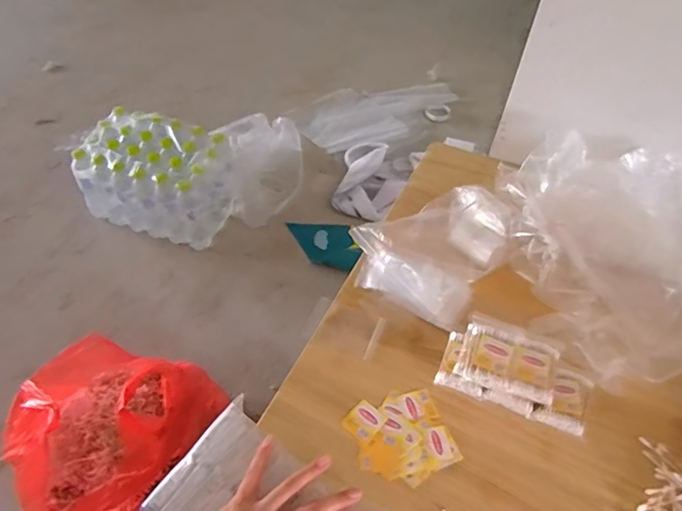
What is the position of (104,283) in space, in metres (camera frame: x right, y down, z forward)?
(-0.648, 0.078, 1.382)

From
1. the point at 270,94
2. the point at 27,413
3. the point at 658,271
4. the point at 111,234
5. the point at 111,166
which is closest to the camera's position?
the point at 658,271

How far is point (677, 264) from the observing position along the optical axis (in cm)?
68.7

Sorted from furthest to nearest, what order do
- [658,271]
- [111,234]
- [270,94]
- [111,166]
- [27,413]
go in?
1. [270,94]
2. [111,234]
3. [111,166]
4. [27,413]
5. [658,271]

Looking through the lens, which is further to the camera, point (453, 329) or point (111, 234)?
point (111, 234)

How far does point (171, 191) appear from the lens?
1351 millimetres

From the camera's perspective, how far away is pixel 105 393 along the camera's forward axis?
99.7 centimetres

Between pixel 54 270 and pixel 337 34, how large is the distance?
1654mm

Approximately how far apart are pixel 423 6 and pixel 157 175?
5.900 feet

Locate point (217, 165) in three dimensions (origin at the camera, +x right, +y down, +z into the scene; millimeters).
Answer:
(-335, -240, 1374)

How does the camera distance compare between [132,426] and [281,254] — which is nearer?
[132,426]

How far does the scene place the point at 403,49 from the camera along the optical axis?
2.385m

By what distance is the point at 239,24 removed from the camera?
232.4 centimetres

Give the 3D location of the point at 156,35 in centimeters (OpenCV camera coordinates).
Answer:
(-75.7, -89.5, 209.3)

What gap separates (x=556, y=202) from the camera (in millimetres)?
755

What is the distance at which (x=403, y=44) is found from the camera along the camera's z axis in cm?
239.9

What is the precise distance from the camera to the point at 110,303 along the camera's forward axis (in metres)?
1.329

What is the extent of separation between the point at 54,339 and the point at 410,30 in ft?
6.679

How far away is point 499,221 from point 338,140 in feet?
3.679

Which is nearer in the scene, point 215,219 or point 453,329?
point 453,329

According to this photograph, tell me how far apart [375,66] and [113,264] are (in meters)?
1.484

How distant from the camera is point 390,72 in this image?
91.83 inches

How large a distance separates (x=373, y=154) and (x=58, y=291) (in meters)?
0.988
